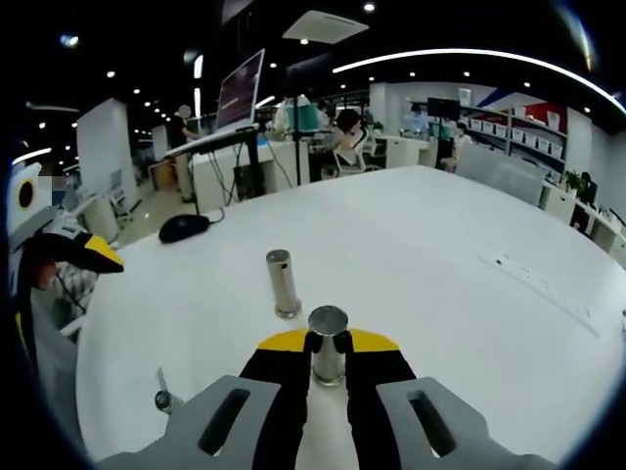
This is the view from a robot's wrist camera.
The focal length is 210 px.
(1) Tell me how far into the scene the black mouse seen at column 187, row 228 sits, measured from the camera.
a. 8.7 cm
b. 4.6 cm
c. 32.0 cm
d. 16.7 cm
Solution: c
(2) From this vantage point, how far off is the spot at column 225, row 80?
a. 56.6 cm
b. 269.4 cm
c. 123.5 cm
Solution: a
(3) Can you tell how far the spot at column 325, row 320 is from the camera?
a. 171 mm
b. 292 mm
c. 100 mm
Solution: c
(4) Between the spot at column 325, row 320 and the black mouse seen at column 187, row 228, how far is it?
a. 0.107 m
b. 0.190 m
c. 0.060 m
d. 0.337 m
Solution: d
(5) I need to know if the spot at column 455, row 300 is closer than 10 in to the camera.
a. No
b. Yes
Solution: b
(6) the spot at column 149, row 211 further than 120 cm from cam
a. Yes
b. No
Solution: a
